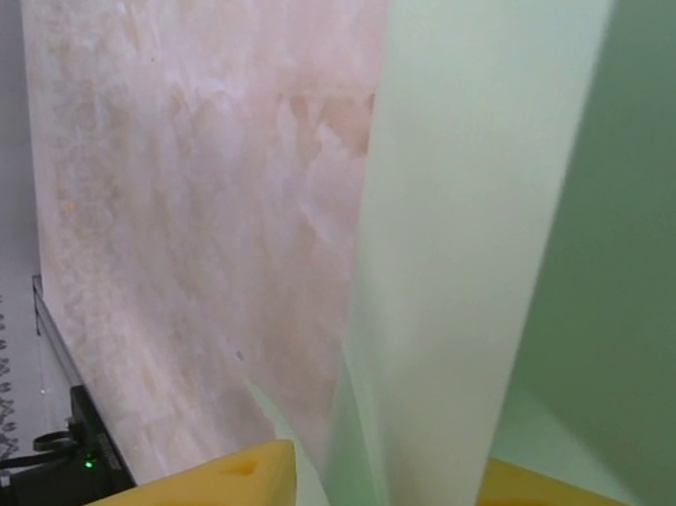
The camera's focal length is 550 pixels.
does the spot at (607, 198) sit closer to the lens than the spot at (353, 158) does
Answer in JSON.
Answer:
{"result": true}
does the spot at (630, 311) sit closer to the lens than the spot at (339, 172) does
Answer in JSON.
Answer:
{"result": true}
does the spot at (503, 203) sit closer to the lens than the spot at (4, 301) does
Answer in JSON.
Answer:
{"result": true}
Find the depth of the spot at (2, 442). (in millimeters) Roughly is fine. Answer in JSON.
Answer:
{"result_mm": 678}
